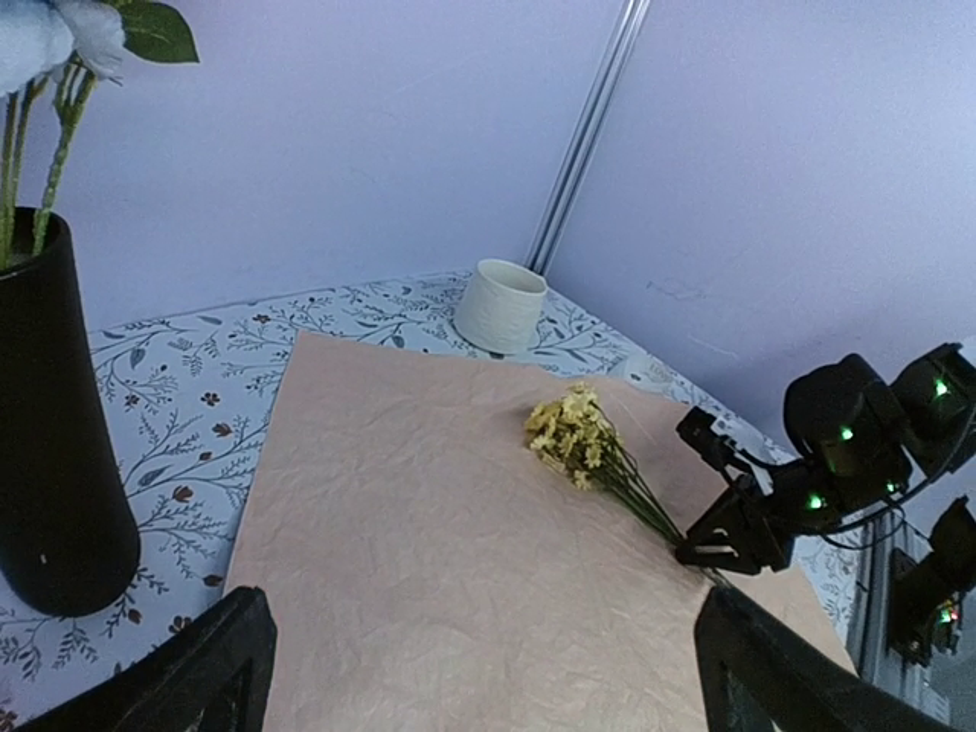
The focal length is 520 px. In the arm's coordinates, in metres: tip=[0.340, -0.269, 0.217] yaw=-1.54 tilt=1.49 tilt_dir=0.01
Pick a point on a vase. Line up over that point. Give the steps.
Vase: at (69, 534)
Spot straight below the gripper: below the picture
Offset right in the picture ≈ -0.170 m
Offset up in the picture ≈ 0.064 m
Picture right, in the arm's axes = (cos(yaw), sin(yaw)) = (cos(-1.54), sin(-1.54)) = (0.031, -1.000)
Picture up, in the arm's axes = (-sin(yaw), cos(yaw)) = (1.000, 0.031)
Move = offset right × picture right + offset up × picture up = -0.170 × (0.031, -1.000) + 0.064 × (1.000, 0.031) = (0.059, 0.172) m
Target = tip + move = (0.340, -0.269) + (0.059, 0.172) = (0.399, -0.097) m
Distance to move = √(0.059² + 0.172²) = 0.182 m
Lined up to begin with (within 0.02 m)? 0.182 ≥ 0.02, so no
